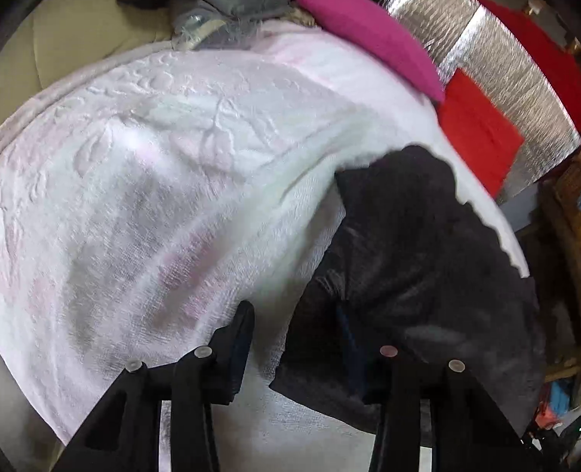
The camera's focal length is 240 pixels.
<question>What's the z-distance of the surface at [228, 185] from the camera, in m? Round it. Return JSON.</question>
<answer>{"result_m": 0.15}</answer>
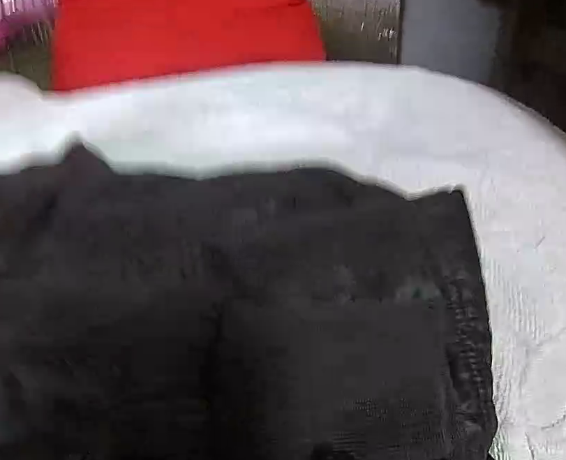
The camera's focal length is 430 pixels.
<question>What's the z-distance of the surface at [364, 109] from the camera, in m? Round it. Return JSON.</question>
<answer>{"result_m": 0.38}</answer>
